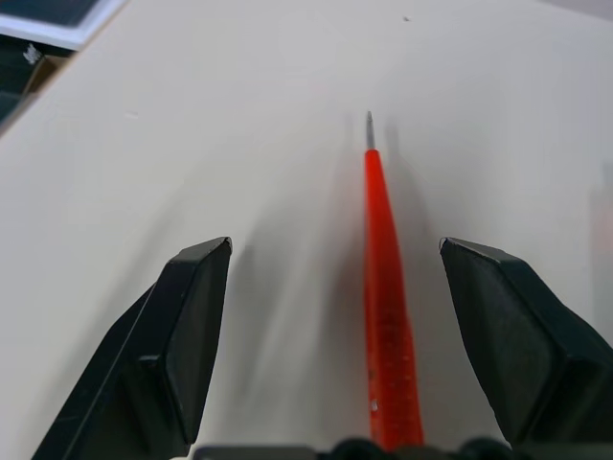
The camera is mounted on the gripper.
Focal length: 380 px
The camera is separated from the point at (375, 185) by 12.6 cm.
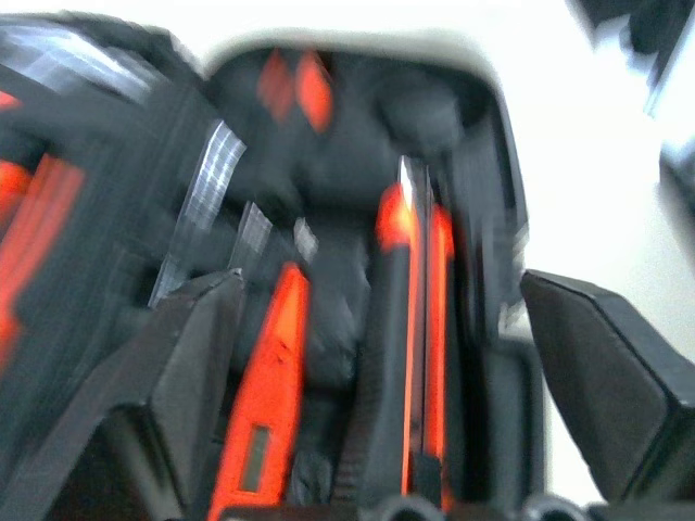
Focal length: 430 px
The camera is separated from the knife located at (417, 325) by 13.3 cm.
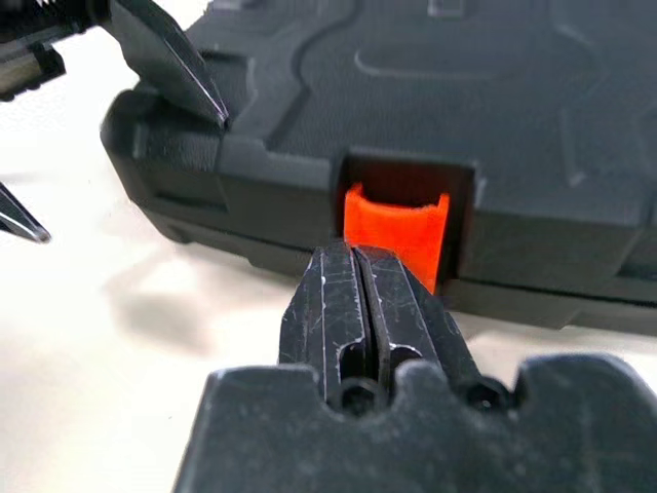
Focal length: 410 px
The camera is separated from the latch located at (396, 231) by 11.0 cm.
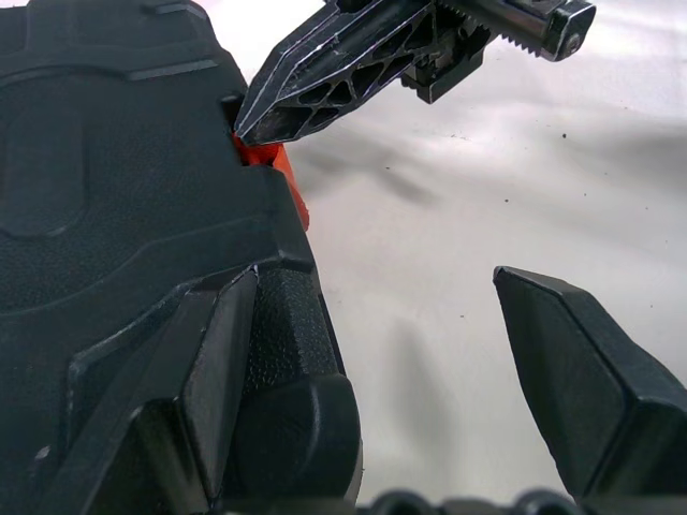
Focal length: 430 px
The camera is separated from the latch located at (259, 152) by 14.0 cm.
